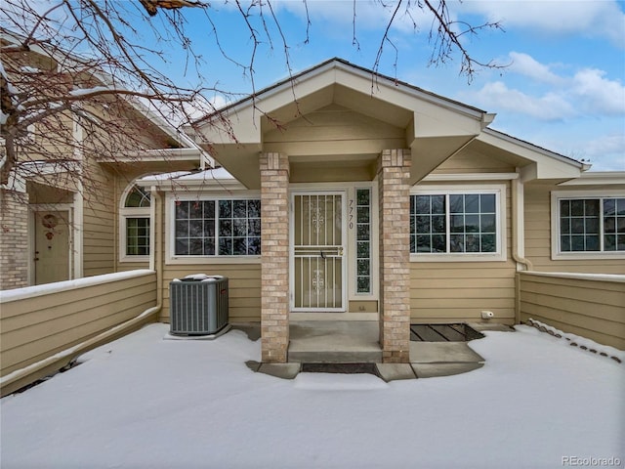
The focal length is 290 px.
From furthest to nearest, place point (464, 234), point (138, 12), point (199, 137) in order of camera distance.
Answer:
1. point (464, 234)
2. point (199, 137)
3. point (138, 12)

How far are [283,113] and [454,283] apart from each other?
4.27m

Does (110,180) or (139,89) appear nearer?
(139,89)

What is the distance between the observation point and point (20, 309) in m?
3.00

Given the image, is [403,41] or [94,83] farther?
[94,83]

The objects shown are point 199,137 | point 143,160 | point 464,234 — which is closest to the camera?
point 199,137

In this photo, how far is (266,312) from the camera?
348 centimetres

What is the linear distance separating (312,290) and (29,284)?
6441mm

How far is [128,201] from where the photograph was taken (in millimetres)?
7371

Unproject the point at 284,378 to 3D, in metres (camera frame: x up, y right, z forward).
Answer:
(-1.51, -0.29, 3.05)

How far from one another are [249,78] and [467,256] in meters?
4.81

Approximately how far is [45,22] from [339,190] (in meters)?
3.94

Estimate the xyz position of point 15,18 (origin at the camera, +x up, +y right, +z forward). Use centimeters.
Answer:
(198, -273, 266)

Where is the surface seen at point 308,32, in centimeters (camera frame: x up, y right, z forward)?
(163, -4, 235)

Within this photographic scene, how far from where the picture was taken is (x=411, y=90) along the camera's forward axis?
3129 millimetres

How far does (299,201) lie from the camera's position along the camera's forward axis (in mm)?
5102

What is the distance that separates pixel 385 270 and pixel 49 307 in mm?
3911

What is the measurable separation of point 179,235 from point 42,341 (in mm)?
2702

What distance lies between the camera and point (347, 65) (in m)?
3.18

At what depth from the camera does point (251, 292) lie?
548 centimetres

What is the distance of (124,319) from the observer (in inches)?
182

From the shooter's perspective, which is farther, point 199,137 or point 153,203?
point 153,203

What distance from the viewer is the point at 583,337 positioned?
3979 mm
